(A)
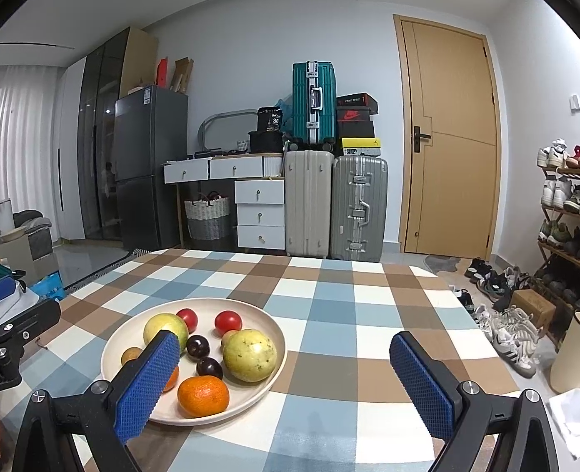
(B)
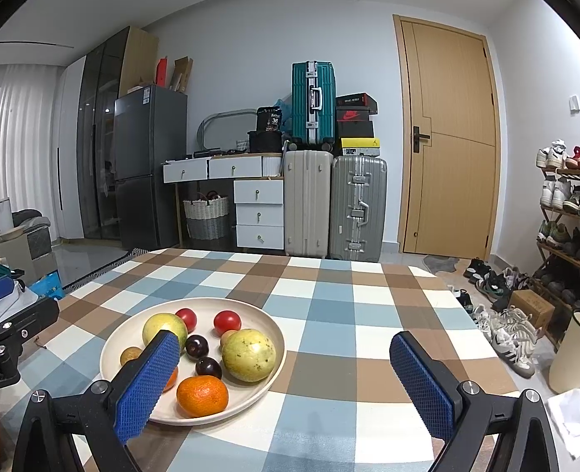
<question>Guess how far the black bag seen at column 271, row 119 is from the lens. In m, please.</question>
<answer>approx. 1.75 meters</answer>
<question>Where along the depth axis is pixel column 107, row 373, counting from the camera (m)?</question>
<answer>approx. 0.17 meters</answer>
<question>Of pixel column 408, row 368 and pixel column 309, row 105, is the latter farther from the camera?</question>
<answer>yep</answer>
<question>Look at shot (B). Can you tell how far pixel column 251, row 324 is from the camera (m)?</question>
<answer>approx. 0.29 meters</answer>
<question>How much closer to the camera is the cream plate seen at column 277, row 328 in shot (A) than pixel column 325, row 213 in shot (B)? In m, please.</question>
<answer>1.52 meters</answer>
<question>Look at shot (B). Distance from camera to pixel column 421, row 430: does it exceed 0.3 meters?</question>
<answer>nope</answer>
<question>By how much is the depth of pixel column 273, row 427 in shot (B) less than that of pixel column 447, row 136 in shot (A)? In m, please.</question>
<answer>1.82 meters</answer>
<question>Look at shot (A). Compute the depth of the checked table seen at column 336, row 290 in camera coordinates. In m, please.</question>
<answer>approx. 0.42 meters</answer>
